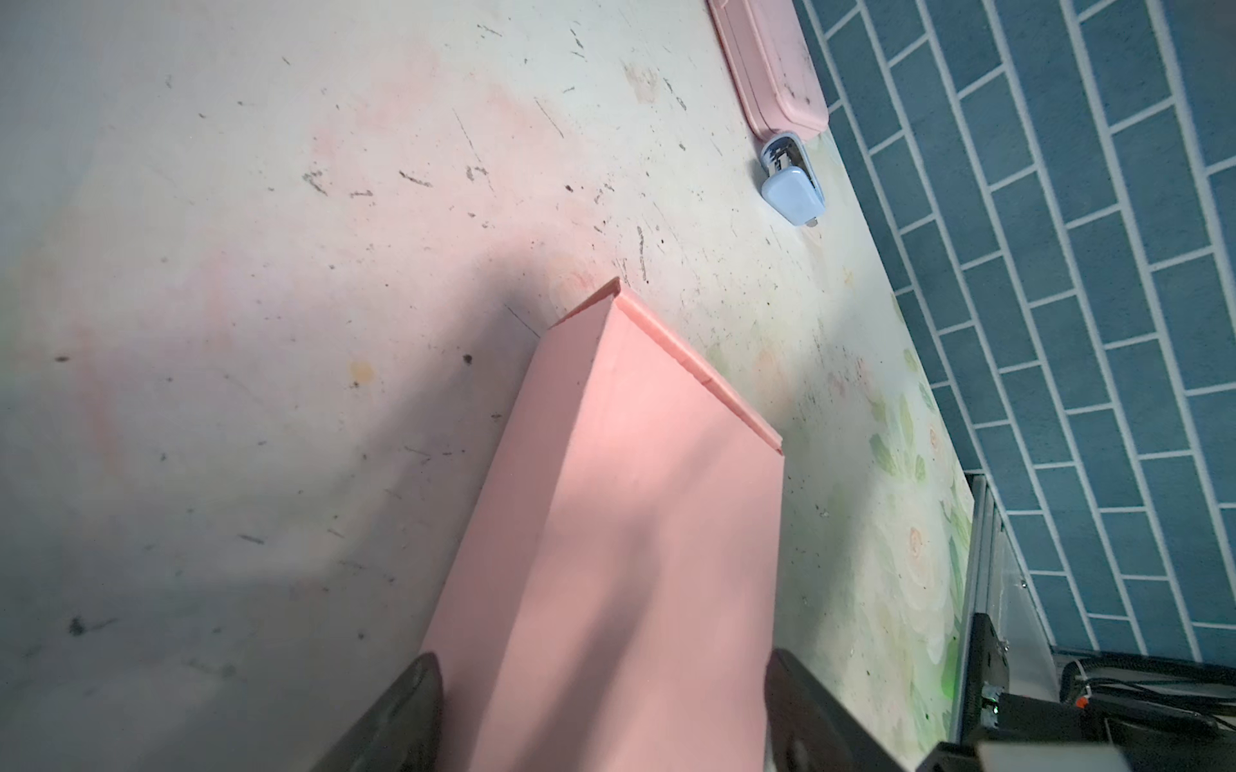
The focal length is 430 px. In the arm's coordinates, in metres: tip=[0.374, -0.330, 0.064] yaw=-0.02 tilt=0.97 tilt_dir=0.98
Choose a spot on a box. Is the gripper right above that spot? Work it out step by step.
Box: pixel (599, 636)
Spot straight below the gripper: (573, 665)
Gap right in the image ≈ 0.007 m
Gap up in the image ≈ 0.005 m
Image right, in the arm's axes = (cos(yaw), sin(yaw)) = (cos(-0.02), sin(-0.02)) = (1.000, -0.020)
Image up, in the arm's axes = (-sin(yaw), cos(yaw)) = (0.020, 1.000)
Move = gap right × image right + gap up × image up = 0.007 × (1.000, -0.020) + 0.005 × (0.020, 1.000) = (0.007, 0.005) m
Target = tip + move = (0.374, -0.330) + (0.007, 0.005) = (0.381, -0.325) m
Distance to move = √(0.007² + 0.005²) = 0.009 m
Lined up (within 0.02 m)? 0.009 < 0.02, so yes
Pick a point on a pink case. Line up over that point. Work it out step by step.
Pink case: pixel (757, 25)
Spot straight below the gripper: (573, 665)
Gap right in the image ≈ 0.153 m
Gap up in the image ≈ 0.357 m
Image right, in the arm's axes = (cos(yaw), sin(yaw)) = (cos(-0.02), sin(-0.02)) = (1.000, -0.020)
Image up, in the arm's axes = (-sin(yaw), cos(yaw)) = (0.020, 1.000)
Move = gap right × image right + gap up × image up = 0.153 × (1.000, -0.020) + 0.357 × (0.020, 1.000) = (0.160, 0.354) m
Target = tip + move = (0.374, -0.330) + (0.160, 0.354) = (0.534, 0.024) m
Distance to move = √(0.160² + 0.354²) = 0.388 m
Lined up already (within 0.02 m)? 0.388 ≥ 0.02, so no
